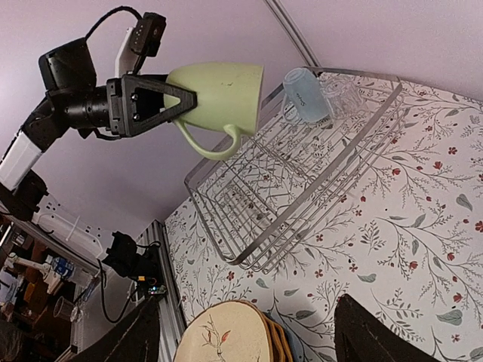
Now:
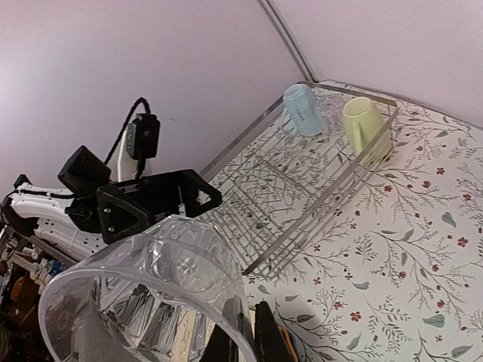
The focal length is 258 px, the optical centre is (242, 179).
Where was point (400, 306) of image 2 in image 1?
[411, 301]
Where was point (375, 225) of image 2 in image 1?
[382, 211]
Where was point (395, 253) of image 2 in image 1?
[404, 241]
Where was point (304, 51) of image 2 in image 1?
[306, 39]
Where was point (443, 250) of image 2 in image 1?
[459, 236]
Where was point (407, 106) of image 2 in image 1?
[414, 87]
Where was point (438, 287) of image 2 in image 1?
[455, 278]
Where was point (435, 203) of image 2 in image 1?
[447, 184]
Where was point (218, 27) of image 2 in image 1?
[216, 17]
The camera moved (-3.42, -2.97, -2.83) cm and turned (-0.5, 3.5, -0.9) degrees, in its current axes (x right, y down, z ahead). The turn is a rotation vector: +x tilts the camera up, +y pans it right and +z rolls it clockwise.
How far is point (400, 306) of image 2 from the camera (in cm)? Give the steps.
In image 1: (411, 301)
Lens distortion: too large to triangulate
Estimated depth ≈ 28.9 cm
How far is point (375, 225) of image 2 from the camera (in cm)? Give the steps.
In image 1: (382, 211)
Lens distortion: too large to triangulate
Estimated depth ≈ 39.4 cm
